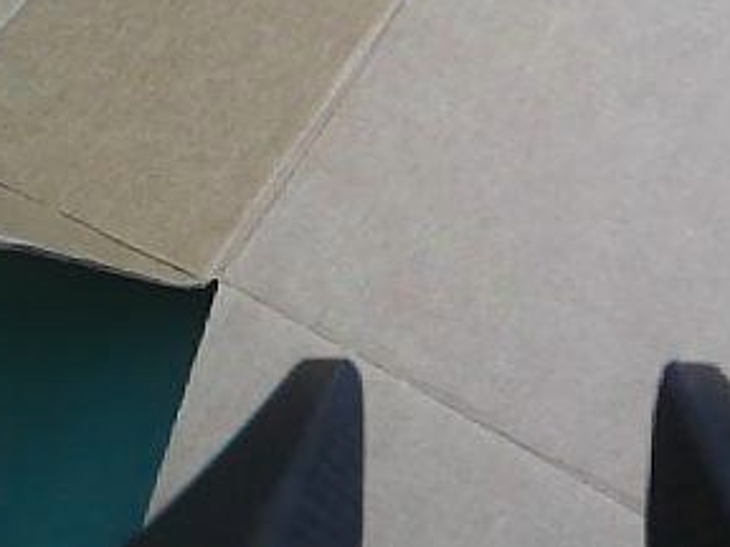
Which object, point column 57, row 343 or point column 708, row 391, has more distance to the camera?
Point column 57, row 343 is the more distant one.
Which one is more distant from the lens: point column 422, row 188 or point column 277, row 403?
Looks like point column 422, row 188.
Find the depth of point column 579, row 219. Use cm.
Maybe 28.8 centimetres.
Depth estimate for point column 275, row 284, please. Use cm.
Depth: 29.0 centimetres.
